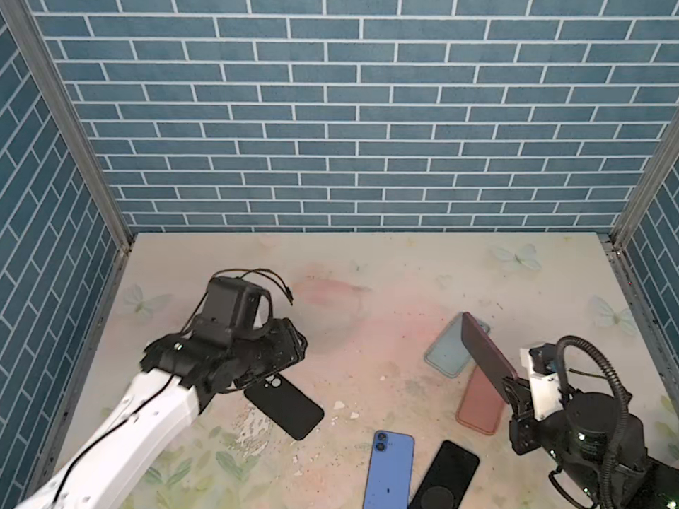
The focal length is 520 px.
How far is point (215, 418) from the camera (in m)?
0.95
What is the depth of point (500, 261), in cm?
120.0
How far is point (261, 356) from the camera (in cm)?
68.6
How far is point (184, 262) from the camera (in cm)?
122.0
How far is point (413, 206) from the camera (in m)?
1.21
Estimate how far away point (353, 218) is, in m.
1.23
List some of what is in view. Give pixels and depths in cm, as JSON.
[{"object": "black smartphone", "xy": [445, 483], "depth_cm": 87.0}]
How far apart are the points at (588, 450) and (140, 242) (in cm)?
105.9
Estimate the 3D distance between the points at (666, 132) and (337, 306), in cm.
75.8
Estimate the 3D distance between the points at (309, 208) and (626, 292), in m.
0.75
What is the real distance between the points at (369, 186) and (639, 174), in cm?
59.3
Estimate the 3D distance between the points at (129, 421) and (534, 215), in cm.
101.9
